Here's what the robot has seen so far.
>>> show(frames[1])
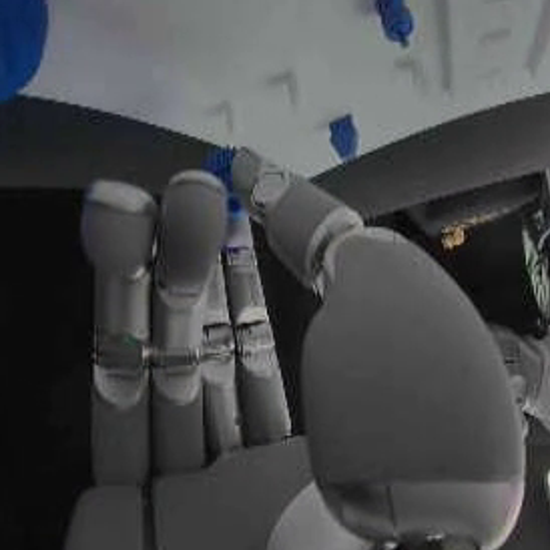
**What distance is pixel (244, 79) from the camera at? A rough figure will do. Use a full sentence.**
From the viewpoint of this photo, pixel (244, 79) is 131 millimeters away.

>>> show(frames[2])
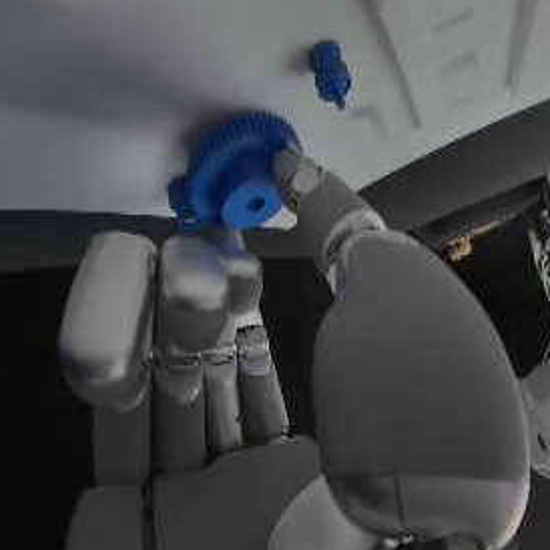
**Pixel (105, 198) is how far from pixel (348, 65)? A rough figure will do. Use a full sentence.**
A straight line from pixel (348, 65) to pixel (105, 198) would be 135 millimeters long.

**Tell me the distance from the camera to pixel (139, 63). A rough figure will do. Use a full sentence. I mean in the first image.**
The distance between the lens and pixel (139, 63) is 101 millimeters.

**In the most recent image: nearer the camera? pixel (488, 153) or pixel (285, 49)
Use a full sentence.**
Measured from the camera, the closer of pixel (488, 153) and pixel (285, 49) is pixel (285, 49).

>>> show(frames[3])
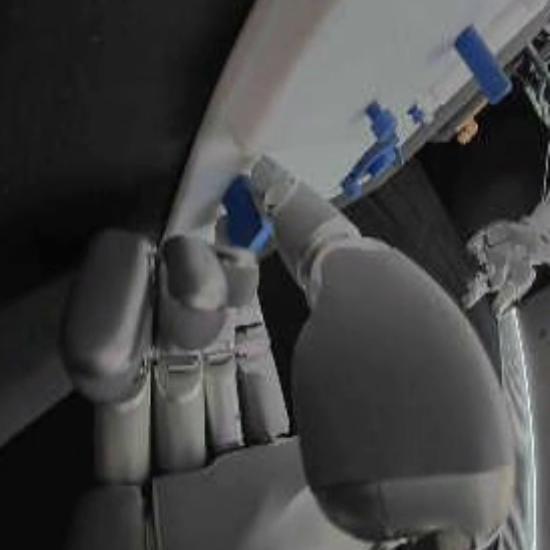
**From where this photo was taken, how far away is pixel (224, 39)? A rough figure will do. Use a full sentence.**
The image puts pixel (224, 39) at a depth of 64 millimeters.

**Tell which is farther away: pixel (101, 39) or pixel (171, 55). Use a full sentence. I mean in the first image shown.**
Measured from the camera, the farther of pixel (101, 39) and pixel (171, 55) is pixel (171, 55).

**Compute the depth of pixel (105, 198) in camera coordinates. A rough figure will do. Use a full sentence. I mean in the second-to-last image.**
From where the picture was taken, pixel (105, 198) is about 132 millimeters away.

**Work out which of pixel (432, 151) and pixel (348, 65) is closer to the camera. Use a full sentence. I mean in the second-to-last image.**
In the comparison between pixel (432, 151) and pixel (348, 65), the closer to the camera is pixel (348, 65).

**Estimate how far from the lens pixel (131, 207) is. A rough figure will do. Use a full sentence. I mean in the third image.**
Looking through the camera, pixel (131, 207) is about 94 millimeters away.

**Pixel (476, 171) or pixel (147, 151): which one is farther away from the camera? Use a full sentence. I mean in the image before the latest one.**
Between pixel (476, 171) and pixel (147, 151), the object deeper in the scene is pixel (476, 171).

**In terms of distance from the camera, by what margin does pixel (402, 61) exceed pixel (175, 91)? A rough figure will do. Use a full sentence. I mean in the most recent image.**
Pixel (402, 61) is farther from the camera than pixel (175, 91) by 30 millimeters.

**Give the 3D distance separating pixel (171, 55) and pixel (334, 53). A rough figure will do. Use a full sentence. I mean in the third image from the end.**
Going straight from pixel (171, 55) to pixel (334, 53) covers 81 millimeters.

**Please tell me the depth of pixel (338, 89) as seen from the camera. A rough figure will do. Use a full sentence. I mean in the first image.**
As far as I can tell, pixel (338, 89) is 152 millimeters from the camera.

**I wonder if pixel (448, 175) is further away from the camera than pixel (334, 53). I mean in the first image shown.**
Yes

